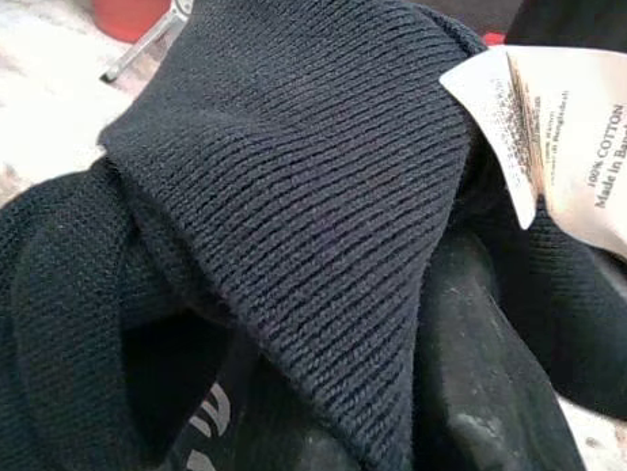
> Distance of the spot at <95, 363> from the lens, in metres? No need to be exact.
0.07
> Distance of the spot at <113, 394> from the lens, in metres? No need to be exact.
0.08
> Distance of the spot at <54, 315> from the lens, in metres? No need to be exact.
0.07
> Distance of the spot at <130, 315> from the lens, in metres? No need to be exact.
0.07
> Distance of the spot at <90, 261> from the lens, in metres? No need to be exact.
0.07
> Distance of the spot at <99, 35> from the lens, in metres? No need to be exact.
1.04
